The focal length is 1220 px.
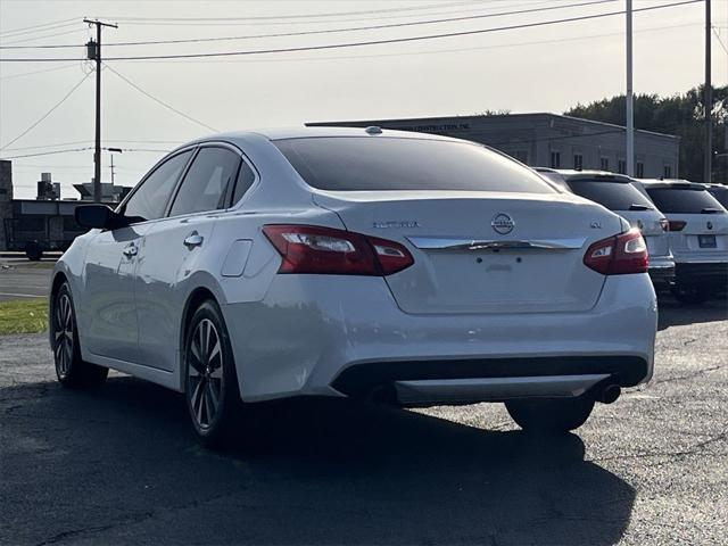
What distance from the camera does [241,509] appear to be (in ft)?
16.3

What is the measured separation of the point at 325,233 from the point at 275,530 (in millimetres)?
1354

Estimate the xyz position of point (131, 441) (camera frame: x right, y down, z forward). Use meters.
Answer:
(-1.23, 0.89, 6.44)

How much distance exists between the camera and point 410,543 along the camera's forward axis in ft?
14.7

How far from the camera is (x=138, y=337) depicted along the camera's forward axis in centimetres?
709

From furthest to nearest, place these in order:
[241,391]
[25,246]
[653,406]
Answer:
1. [25,246]
2. [653,406]
3. [241,391]

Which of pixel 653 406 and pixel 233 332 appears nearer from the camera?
pixel 233 332

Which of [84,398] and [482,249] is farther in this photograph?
[84,398]

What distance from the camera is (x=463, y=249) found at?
5.40 metres

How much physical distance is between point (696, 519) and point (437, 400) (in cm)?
122

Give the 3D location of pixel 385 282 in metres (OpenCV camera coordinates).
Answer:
(0.09, 0.04, 5.27)

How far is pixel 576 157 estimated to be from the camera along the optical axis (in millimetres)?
62031

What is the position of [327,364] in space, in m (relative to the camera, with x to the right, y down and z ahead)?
(-0.16, 0.39, 5.22)

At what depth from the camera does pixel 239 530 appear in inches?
183

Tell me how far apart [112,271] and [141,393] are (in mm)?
1160

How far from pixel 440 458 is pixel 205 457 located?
1156 millimetres

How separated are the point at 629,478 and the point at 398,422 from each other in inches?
71.9

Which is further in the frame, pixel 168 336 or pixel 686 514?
pixel 168 336

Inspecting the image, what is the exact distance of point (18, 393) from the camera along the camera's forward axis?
820 centimetres

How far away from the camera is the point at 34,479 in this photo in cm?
555

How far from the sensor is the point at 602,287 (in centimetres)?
567

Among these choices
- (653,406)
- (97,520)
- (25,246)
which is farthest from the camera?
(25,246)

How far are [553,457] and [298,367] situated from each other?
4.90 feet
